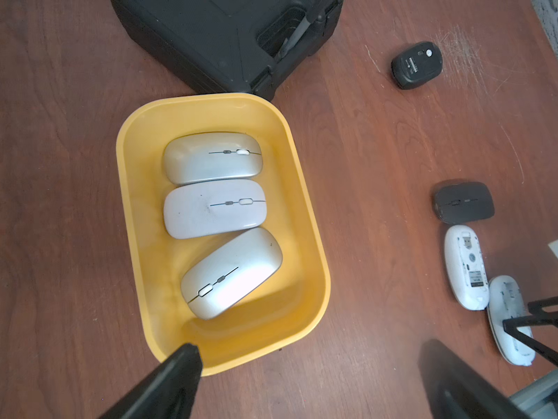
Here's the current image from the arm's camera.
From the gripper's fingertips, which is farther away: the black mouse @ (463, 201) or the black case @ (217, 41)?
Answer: black mouse
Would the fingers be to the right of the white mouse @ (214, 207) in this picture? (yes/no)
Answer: yes
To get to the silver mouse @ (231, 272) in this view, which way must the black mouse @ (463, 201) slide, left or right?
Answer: left
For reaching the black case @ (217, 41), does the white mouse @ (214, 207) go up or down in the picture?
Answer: up
